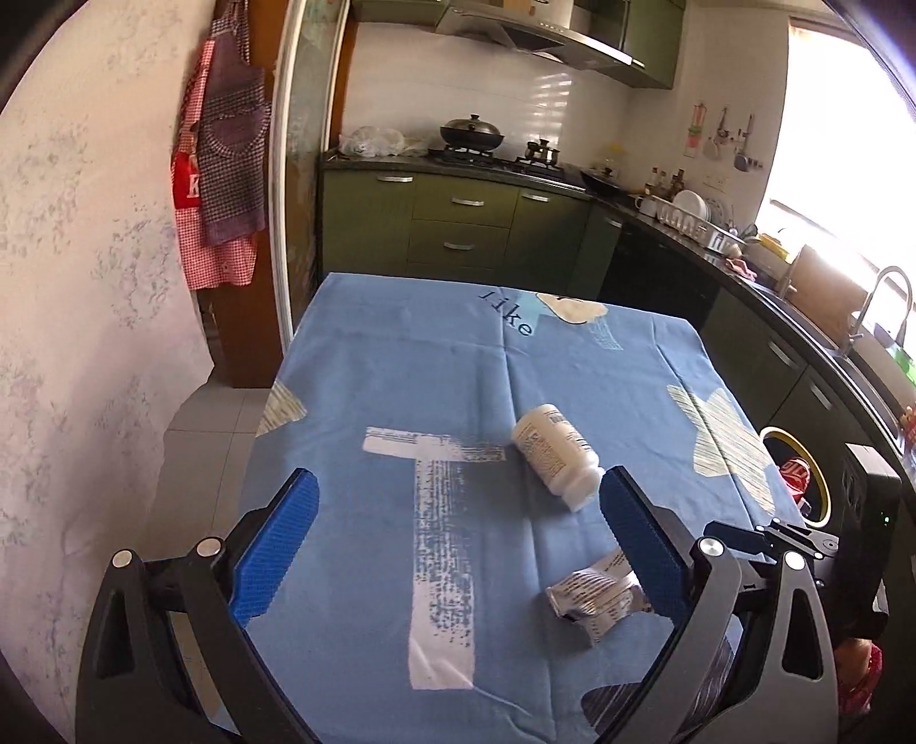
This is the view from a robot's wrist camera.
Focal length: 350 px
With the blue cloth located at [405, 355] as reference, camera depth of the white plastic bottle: closer.
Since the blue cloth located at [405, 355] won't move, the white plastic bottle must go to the left in the image to meet it.
